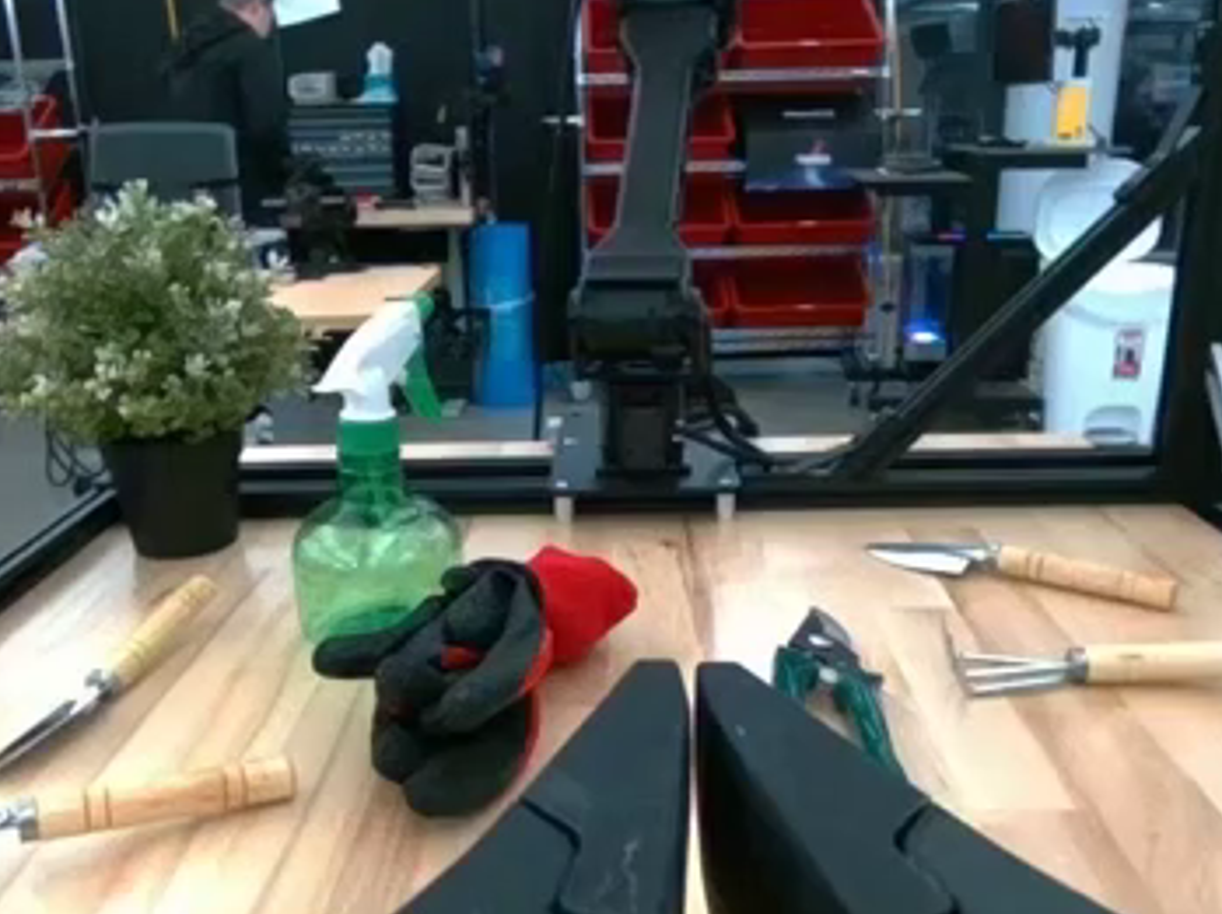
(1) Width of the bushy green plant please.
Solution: around 15.4 centimeters
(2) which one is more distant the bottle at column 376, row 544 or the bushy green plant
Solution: the bushy green plant
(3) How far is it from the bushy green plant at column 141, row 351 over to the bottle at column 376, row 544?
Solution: around 20.4 centimeters
